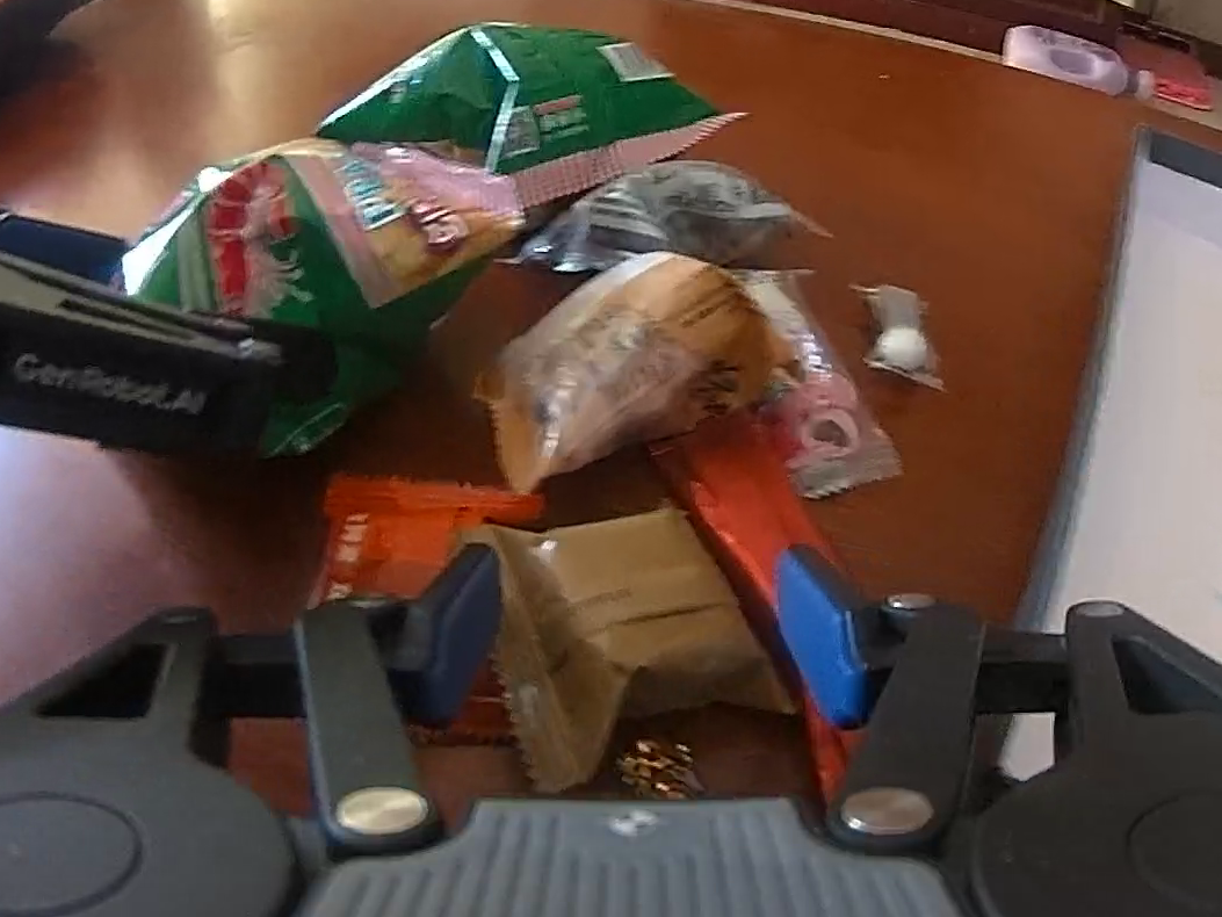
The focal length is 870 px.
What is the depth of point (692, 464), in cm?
22.2
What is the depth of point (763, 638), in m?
0.18
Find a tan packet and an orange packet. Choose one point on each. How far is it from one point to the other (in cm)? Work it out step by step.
Tan packet: pixel (620, 615), depth ≈ 16.3 cm
Orange packet: pixel (393, 532), depth ≈ 19.0 cm
Difference across the image ≈ 5.3 cm
Depth difference = 19.0 - 16.3 = 2.7 cm
Total distance = √(difference across the image² + depth difference²) = √(5.3² + 2.7²) = 5.9 cm
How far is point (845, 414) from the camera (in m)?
0.24
